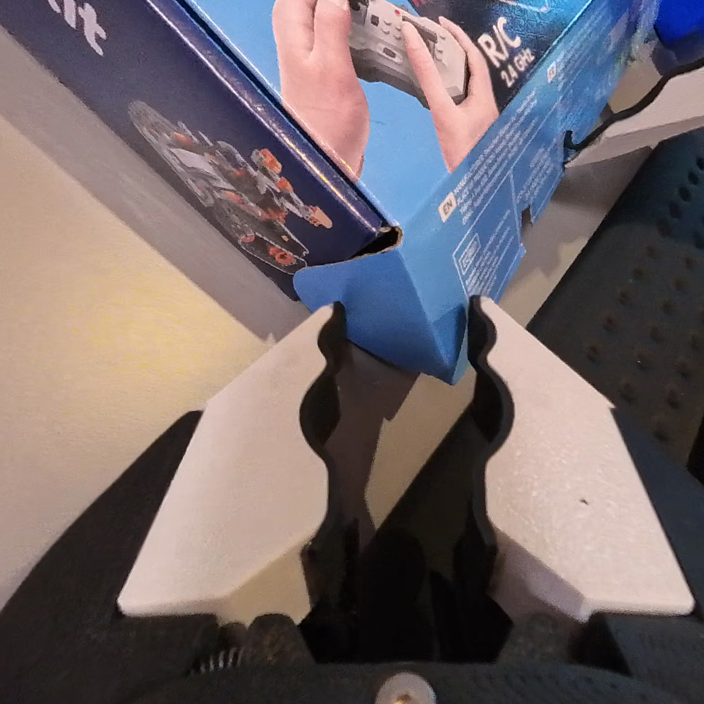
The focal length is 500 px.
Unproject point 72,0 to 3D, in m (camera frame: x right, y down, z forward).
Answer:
(-0.059, -0.076, 0.119)

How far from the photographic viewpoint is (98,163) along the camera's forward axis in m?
0.152

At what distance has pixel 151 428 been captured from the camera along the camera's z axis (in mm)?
144

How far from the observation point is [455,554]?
16.2cm

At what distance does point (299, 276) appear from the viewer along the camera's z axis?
0.499 ft

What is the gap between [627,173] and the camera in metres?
0.290

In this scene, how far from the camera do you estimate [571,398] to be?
0.091 m

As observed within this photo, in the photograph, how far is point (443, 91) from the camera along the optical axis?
13.7cm

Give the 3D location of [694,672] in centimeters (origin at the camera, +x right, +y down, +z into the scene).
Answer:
(3.8, 3.5, 5.1)

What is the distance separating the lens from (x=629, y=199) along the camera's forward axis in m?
0.268

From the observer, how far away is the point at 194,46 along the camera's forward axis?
0.108m
